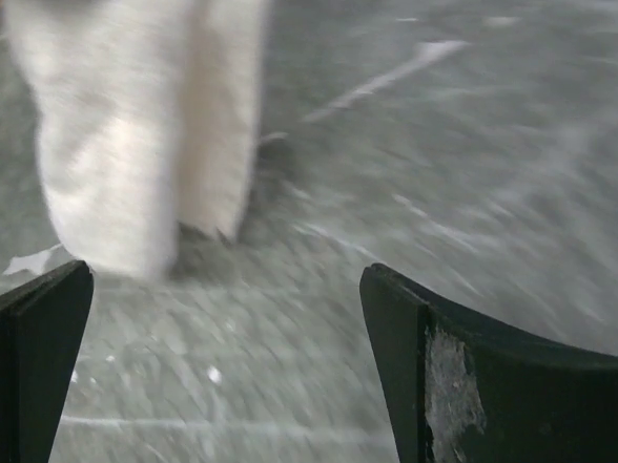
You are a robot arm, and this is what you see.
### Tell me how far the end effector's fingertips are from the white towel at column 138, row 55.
~0.104 m

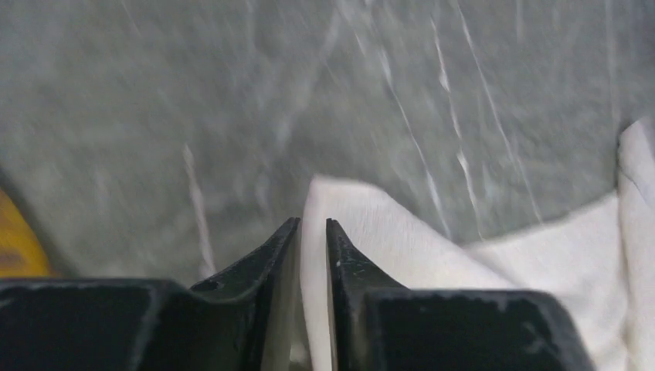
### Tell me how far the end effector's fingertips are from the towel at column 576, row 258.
~0.322 m

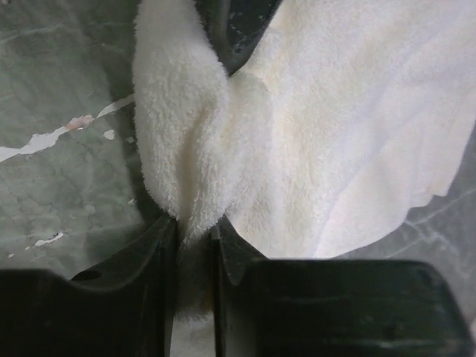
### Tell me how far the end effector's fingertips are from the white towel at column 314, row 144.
~0.069 m

